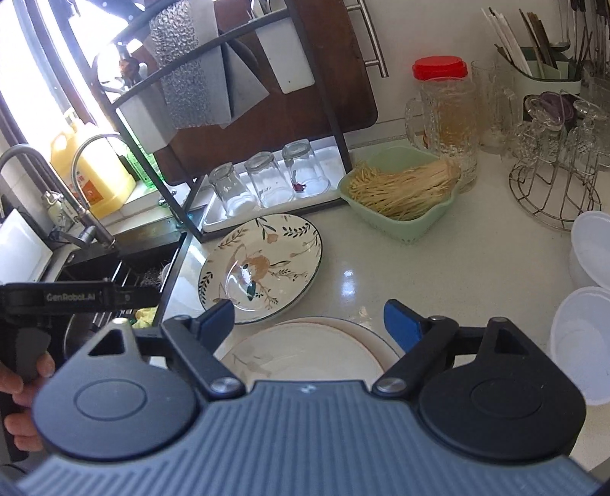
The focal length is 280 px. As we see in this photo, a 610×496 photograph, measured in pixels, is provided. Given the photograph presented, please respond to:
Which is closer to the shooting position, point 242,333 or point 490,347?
point 490,347

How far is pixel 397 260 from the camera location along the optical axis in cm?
33.4

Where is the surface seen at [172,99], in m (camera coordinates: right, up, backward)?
(-0.184, 0.182, -0.319)

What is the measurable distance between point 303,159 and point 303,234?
0.404ft

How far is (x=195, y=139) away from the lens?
1.444 ft

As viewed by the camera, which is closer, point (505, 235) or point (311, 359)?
point (311, 359)

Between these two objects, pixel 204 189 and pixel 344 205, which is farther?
pixel 204 189

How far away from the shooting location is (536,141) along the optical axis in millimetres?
271

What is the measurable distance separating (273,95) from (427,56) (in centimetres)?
27.4

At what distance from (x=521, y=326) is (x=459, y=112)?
0.291 m

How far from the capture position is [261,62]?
315mm

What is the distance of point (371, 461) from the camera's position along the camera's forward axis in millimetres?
34

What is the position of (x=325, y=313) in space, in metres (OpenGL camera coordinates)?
(0.018, -0.091, -0.316)

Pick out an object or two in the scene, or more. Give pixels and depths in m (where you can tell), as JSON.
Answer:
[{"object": "red-lidded jar", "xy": [442, 95], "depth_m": 0.336}, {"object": "wire glass holder", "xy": [553, 179]}, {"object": "paler plate", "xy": [305, 355], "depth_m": 0.257}]

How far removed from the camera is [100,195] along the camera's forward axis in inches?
24.50

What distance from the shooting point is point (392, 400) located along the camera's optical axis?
0.049 m

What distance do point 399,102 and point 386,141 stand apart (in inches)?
3.52

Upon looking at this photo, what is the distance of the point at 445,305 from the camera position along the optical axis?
0.272 meters
